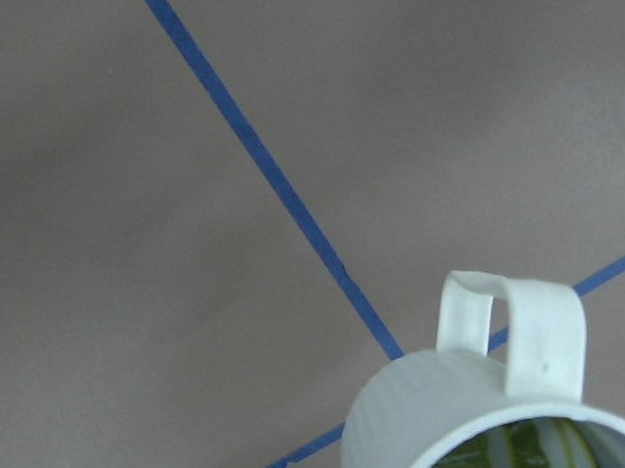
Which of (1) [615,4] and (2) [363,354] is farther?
(2) [363,354]

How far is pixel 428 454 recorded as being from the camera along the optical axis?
138mm

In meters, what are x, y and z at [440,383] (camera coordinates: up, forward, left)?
(-0.043, 0.170, -0.037)

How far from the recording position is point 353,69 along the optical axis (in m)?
0.329

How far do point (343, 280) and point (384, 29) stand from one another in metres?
0.150

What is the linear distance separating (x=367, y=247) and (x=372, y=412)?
186 millimetres

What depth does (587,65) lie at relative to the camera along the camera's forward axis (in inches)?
13.24

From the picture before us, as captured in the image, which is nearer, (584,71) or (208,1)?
(208,1)

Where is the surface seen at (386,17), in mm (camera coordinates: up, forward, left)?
(119, 321, -41)

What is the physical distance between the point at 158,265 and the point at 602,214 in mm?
275

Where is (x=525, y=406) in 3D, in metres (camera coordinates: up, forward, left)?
(-0.039, 0.135, -0.049)

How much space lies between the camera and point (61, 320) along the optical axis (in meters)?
0.362

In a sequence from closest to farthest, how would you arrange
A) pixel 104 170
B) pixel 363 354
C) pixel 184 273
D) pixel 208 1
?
pixel 208 1
pixel 104 170
pixel 184 273
pixel 363 354

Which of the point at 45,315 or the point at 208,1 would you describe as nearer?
the point at 208,1

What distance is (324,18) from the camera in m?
0.320

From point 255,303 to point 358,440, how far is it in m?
0.194

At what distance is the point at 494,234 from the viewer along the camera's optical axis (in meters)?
0.365

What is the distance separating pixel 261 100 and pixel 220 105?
0.075 feet

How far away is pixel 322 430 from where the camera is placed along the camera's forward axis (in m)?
0.399

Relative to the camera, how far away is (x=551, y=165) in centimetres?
35.3

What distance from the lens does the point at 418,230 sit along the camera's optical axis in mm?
360

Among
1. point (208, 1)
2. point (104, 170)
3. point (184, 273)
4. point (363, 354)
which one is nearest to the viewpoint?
point (208, 1)

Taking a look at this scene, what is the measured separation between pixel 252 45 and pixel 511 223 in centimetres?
18.8
